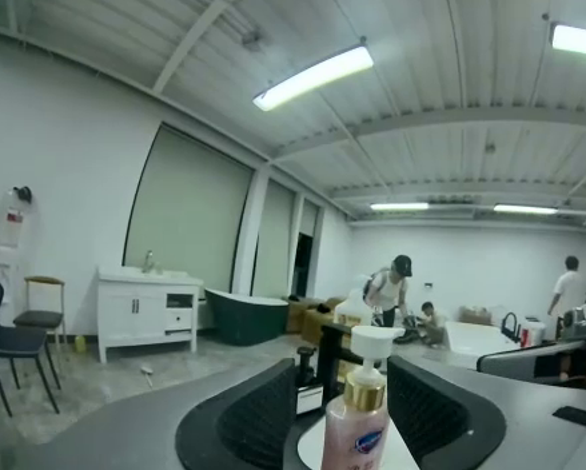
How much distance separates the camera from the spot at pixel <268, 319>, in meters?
2.597 meters
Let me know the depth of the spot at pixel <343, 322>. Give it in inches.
19.3 inches
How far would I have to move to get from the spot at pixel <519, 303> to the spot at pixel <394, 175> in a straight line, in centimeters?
388.2 centimeters
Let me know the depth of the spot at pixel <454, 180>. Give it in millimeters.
2778 millimeters
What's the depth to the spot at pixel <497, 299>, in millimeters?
2772 millimeters
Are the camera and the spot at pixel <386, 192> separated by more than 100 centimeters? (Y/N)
Y
